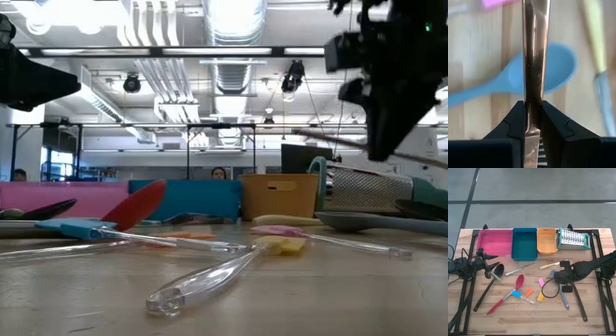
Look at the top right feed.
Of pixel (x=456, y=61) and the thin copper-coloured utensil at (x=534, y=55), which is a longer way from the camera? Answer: Pixel (x=456, y=61).
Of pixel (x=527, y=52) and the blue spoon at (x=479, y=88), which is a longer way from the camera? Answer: The blue spoon at (x=479, y=88).
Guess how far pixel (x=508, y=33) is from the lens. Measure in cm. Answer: About 17.6 cm.
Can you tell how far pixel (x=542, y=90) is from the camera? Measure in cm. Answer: About 9.7 cm.
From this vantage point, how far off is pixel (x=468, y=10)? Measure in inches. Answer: About 6.3 in.
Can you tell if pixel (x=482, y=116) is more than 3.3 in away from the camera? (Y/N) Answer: Y.
